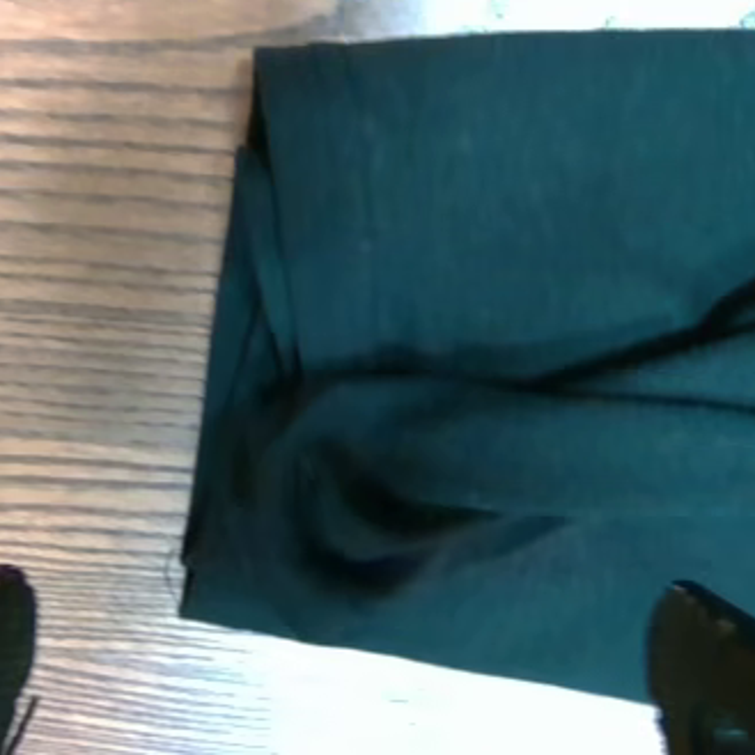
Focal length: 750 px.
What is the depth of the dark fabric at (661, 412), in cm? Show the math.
True size ≈ 18.0 cm
Endpoints: (625, 696), (710, 33)
Size in the image = √((710 - 625)² + (696 - 33)²) = 668 px
Depth = focal length × true size / size in the image = 750 × 18.0 / 668 = 20.2 cm
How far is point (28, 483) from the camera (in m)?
0.211
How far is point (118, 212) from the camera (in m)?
0.188
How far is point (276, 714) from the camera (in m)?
0.230
